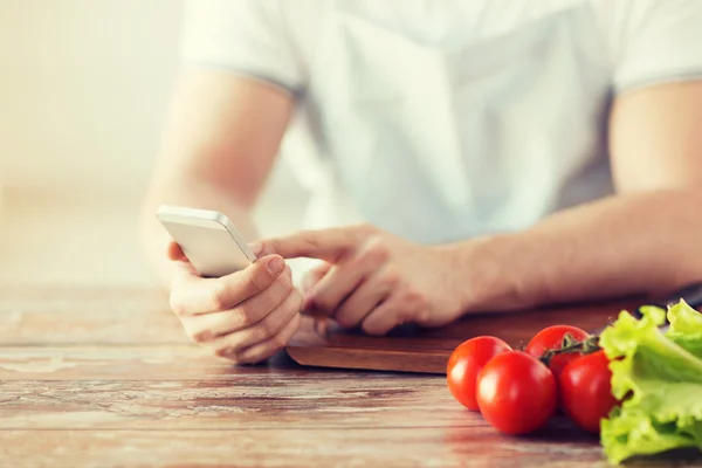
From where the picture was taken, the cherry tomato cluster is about 885 mm away.
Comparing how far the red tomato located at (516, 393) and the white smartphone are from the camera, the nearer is the red tomato.
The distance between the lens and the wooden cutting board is 1109 mm.
